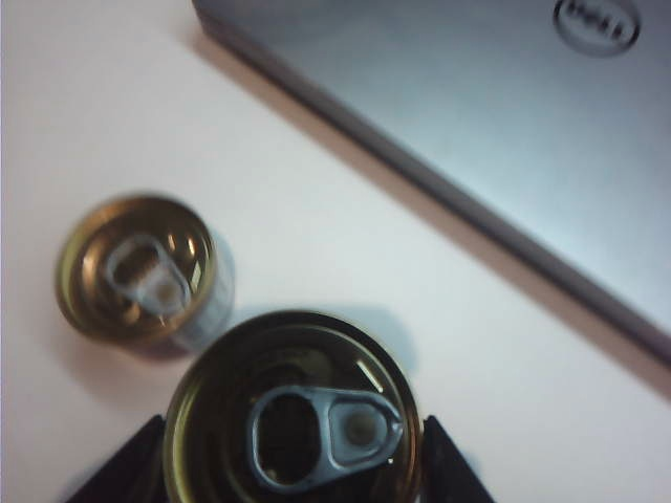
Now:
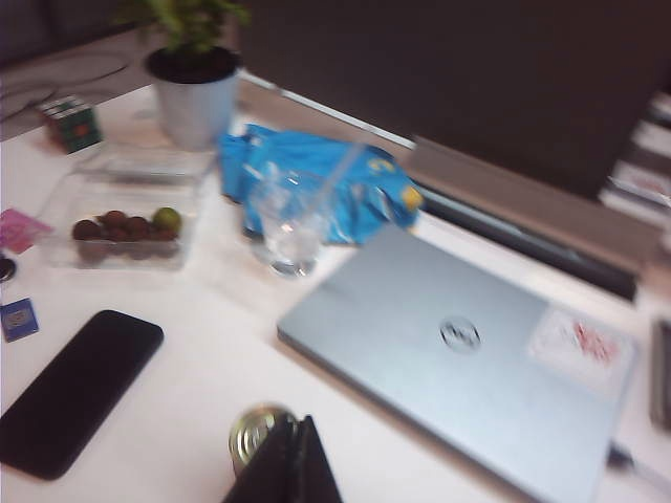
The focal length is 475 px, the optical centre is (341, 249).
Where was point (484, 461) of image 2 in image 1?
[633, 285]
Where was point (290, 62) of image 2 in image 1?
out of view
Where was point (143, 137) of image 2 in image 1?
out of view
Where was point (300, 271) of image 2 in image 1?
out of view
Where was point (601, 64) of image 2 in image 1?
out of view
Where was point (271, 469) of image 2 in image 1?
on the gripper
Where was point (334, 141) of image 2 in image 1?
out of view
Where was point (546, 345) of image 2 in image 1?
out of view
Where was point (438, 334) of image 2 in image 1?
[545, 21]
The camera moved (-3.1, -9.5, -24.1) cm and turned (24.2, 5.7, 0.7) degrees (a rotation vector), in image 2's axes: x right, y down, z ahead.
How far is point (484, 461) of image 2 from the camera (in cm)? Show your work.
Same point in image 1: (633, 285)
Lens distortion: small
With the camera's turn undone = (633, 285) rotated by (-24.2, -5.7, -0.7) degrees = (605, 495)
Parallax in x = 605 − 484 = 121 px
Pixels from centre = 605 − 341 = 264 px
Depth = (focal length × move right − pixels from centre × move ahead) / parallax = (475 × (-3.1) − 264 × (-24.1)) / 121 = (-1472.5 − (-6362.4)) / 121 = 4889.9 / 121 = 40.4 cm
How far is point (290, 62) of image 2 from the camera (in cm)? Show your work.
Same point in image 1: out of view, so can't triangulate
Depth by eye ≈ 83.6 cm
